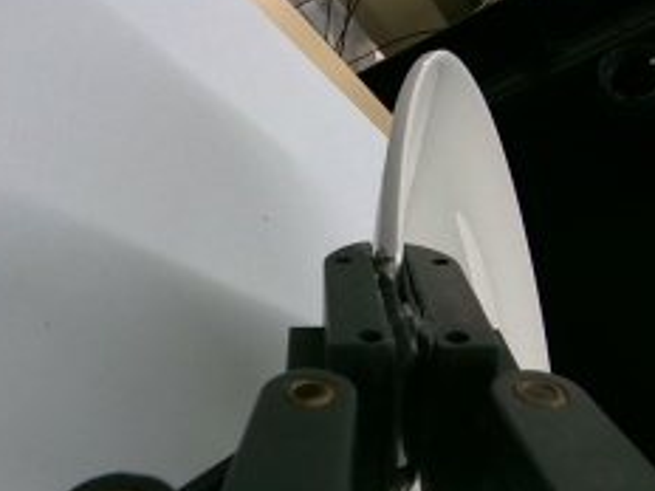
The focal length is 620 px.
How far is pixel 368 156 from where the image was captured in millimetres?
451

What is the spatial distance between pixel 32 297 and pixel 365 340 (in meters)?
0.120

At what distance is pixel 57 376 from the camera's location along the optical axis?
6.53 inches

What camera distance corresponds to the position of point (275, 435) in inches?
2.51

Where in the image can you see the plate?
(453, 184)

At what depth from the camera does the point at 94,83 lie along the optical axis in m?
0.224

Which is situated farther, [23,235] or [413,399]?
[23,235]

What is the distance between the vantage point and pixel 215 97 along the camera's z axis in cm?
29.6

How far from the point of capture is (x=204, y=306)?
230 millimetres

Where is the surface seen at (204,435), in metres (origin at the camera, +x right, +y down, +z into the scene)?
(-0.041, 0.064, 0.205)

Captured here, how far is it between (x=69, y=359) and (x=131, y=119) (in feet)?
0.332

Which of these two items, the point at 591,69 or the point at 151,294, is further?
the point at 591,69

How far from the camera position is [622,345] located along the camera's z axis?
3.844 ft

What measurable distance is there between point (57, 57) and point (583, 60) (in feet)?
3.722

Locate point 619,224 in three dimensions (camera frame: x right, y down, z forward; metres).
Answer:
(0.560, -0.040, 1.163)

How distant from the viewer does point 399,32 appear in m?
1.611

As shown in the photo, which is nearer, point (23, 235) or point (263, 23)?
point (23, 235)

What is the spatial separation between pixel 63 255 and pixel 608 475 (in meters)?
0.165
